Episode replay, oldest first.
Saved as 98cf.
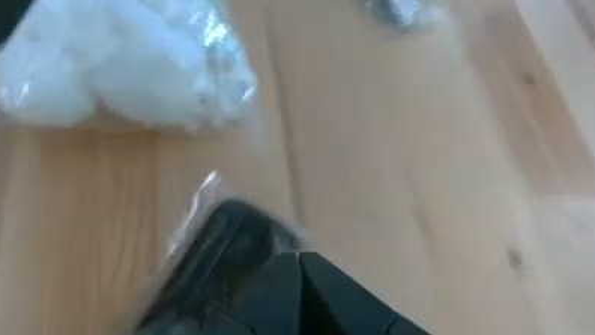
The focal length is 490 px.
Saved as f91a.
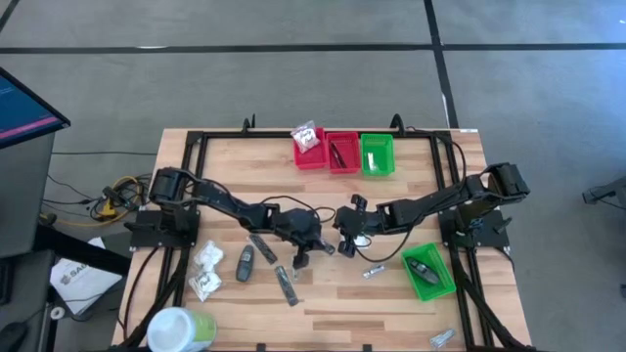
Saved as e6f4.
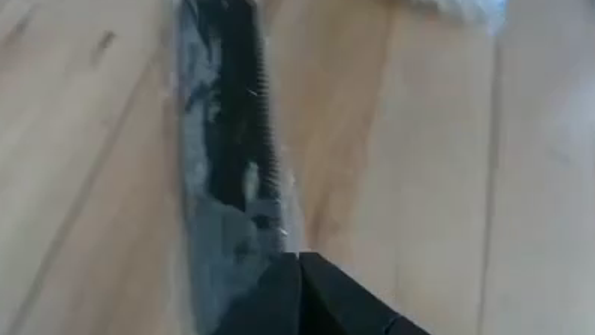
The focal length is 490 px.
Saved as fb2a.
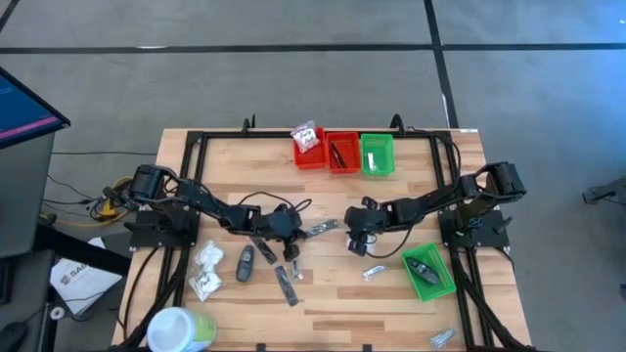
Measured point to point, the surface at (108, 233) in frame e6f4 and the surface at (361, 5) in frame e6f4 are 133 mm apart.
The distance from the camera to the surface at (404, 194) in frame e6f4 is 161 mm.
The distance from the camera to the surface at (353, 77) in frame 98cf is 199 mm.
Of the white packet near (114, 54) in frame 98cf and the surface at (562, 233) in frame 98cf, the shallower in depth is the white packet near (114, 54) in frame 98cf.
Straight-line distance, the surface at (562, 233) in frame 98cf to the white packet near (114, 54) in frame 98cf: 168 mm.
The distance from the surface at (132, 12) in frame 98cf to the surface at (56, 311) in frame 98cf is 89 mm.
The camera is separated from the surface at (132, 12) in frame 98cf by 145 mm.
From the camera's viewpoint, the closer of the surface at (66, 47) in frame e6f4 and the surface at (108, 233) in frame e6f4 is the surface at (108, 233) in frame e6f4.
